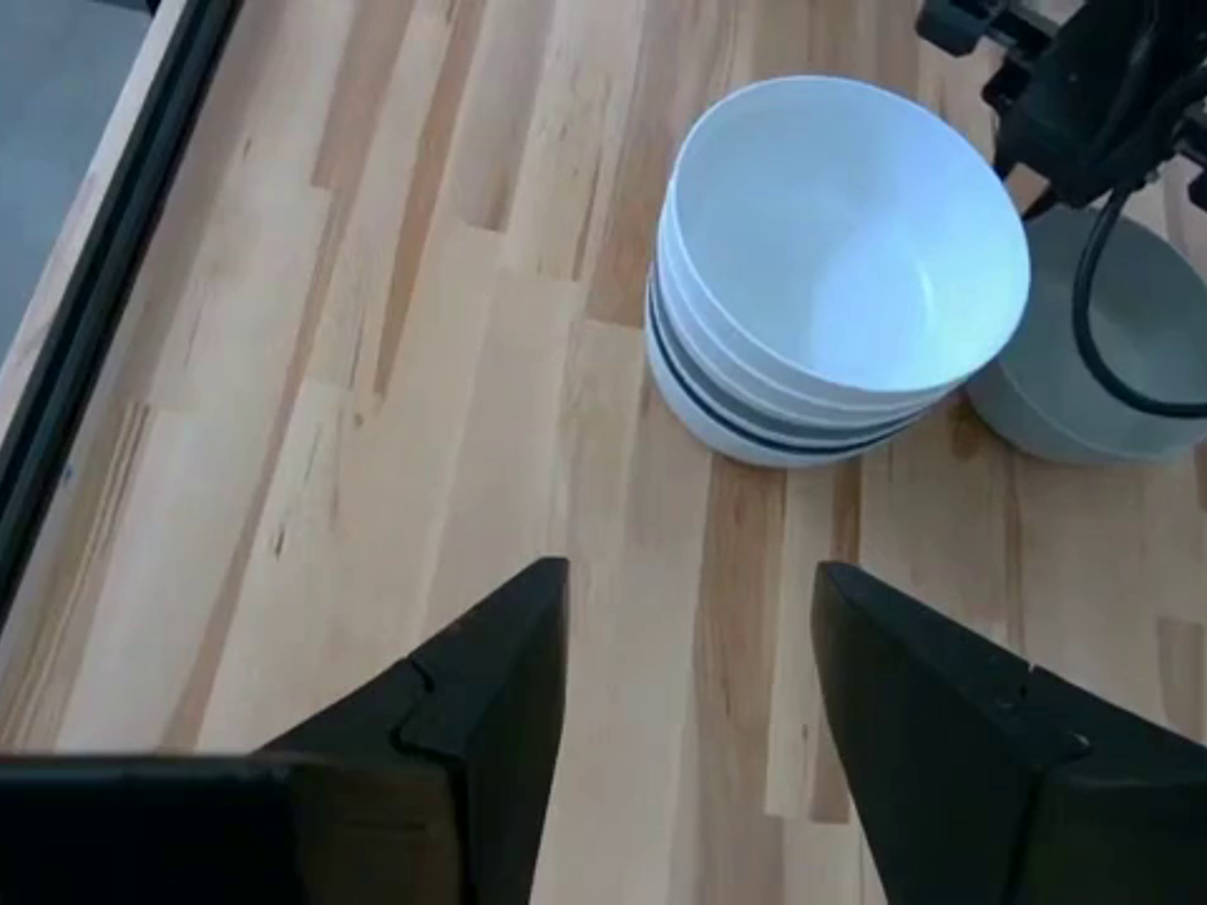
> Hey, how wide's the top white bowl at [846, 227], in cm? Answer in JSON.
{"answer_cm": 15.4}
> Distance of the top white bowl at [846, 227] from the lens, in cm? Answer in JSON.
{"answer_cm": 38.1}
